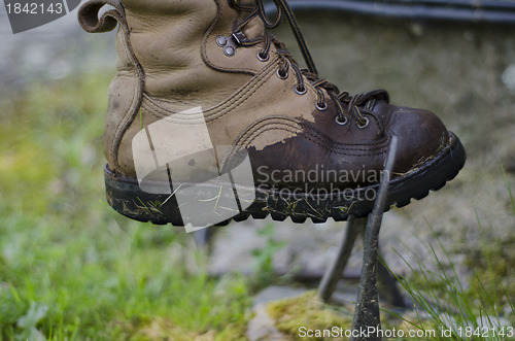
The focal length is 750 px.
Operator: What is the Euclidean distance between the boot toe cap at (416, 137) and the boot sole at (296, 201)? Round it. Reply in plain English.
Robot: The distance from the boot toe cap at (416, 137) to the boot sole at (296, 201) is 12 cm.
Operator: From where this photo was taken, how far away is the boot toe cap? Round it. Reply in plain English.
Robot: The boot toe cap has a depth from the camera of 66 cm.
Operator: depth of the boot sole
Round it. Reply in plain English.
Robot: The boot sole is at a depth of 65 cm.
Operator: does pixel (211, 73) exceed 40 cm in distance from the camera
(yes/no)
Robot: Yes
